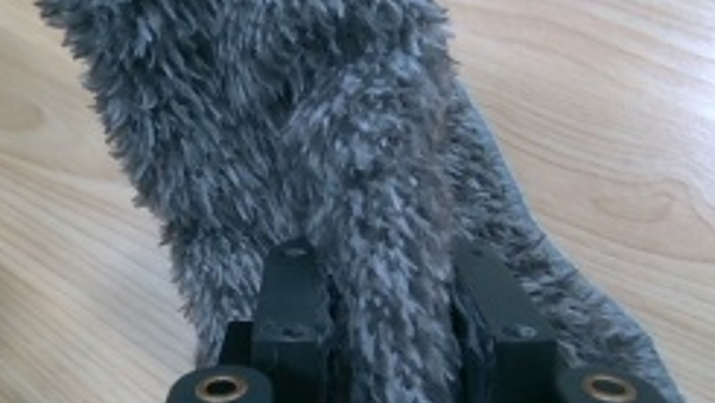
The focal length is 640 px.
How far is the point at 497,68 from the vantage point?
21.5 cm

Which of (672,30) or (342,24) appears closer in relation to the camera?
(342,24)

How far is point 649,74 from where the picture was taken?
20.8 centimetres

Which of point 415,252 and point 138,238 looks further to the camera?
point 138,238

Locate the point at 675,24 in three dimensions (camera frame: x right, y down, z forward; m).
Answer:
(0.104, -0.058, 0.219)

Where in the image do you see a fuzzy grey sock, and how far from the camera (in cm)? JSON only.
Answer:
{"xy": [322, 164], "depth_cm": 9.4}

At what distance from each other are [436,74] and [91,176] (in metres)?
0.146

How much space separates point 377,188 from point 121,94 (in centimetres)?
4.7

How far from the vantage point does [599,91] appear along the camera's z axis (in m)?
0.206

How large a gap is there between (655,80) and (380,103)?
14.5 cm

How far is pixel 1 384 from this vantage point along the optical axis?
0.167 metres

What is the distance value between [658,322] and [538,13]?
0.117 metres

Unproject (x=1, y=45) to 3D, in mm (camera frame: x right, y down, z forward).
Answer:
(-140, -61, 247)

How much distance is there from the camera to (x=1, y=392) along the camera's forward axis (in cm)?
16.5

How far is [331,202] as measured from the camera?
9.2cm

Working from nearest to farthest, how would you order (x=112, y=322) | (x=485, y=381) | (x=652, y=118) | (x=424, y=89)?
(x=485, y=381) < (x=424, y=89) < (x=112, y=322) < (x=652, y=118)

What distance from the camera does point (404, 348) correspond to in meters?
0.078

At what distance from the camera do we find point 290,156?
9.9 centimetres
